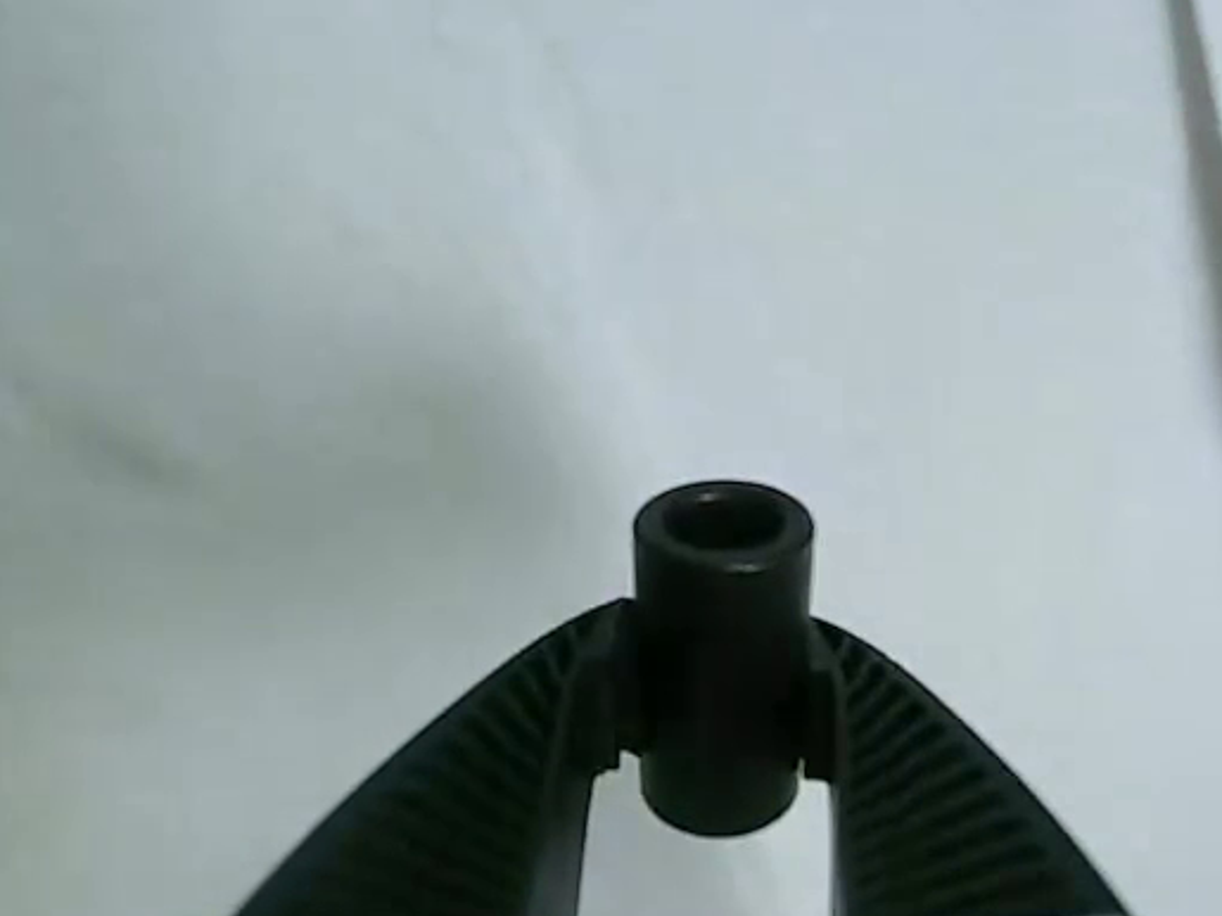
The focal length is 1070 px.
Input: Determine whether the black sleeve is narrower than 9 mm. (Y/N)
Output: N
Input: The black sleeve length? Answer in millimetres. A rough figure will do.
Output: about 44 mm
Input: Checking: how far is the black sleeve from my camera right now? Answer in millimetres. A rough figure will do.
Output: about 119 mm
